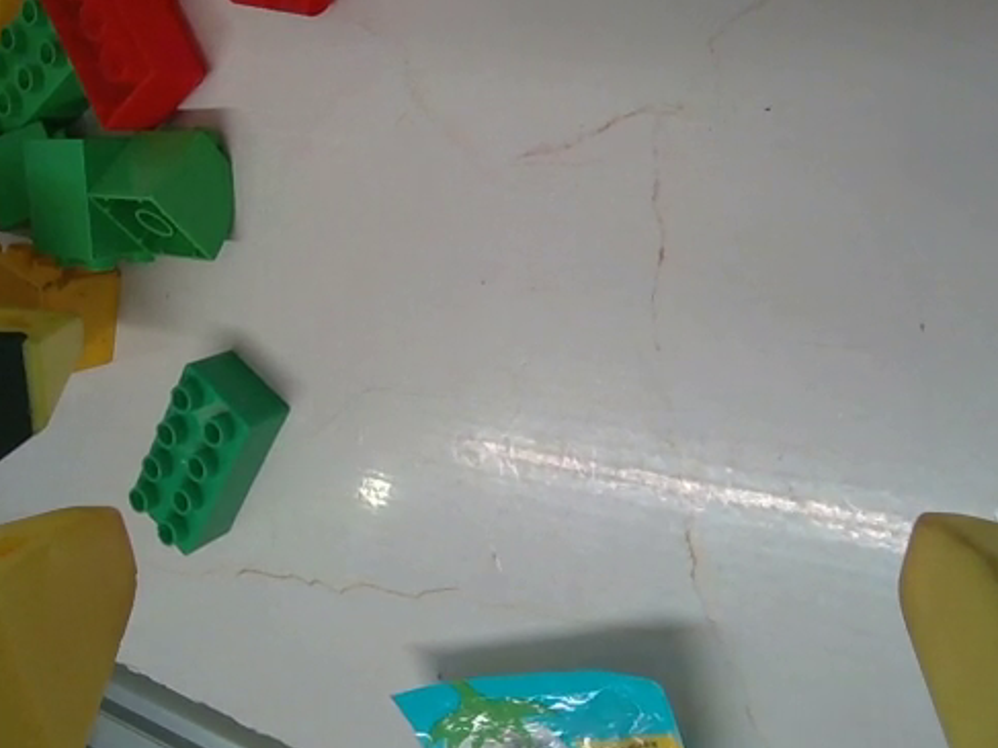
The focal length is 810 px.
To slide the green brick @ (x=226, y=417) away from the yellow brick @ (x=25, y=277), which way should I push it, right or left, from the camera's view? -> right
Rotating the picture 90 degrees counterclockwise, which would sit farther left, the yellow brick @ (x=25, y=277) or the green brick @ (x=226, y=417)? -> the yellow brick
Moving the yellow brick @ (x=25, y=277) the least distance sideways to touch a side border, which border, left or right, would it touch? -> left
